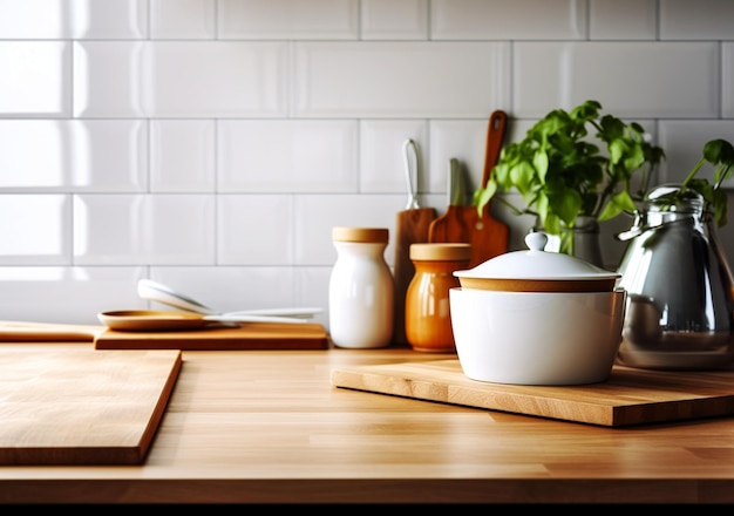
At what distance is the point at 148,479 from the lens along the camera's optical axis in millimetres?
647

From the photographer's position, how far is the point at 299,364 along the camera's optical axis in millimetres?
1267

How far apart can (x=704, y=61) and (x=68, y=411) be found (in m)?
1.24

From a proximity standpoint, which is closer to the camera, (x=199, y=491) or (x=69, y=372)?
(x=199, y=491)

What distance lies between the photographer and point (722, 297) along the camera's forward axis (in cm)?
118

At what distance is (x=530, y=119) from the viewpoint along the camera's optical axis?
1.63 metres

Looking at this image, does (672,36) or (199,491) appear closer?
(199,491)

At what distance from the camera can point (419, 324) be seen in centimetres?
143

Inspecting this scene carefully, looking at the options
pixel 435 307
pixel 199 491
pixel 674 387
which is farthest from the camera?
pixel 435 307

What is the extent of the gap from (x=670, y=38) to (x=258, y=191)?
2.43 ft

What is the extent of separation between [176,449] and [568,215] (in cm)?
83

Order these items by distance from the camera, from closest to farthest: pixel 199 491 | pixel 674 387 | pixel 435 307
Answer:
pixel 199 491, pixel 674 387, pixel 435 307

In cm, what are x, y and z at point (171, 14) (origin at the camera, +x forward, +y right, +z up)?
(162, -33, 41)

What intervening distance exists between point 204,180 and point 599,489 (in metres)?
1.10

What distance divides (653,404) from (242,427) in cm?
37

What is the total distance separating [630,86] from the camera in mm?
1625

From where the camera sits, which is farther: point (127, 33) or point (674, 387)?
point (127, 33)

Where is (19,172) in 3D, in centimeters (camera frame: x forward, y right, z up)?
(162, -58, 14)

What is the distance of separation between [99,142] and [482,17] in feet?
2.22

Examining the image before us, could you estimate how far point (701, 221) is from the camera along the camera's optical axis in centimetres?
122

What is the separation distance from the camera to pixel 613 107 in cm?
163

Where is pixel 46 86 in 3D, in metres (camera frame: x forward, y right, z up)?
(1.62, -0.54, 0.29)

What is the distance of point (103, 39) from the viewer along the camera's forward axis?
5.30ft
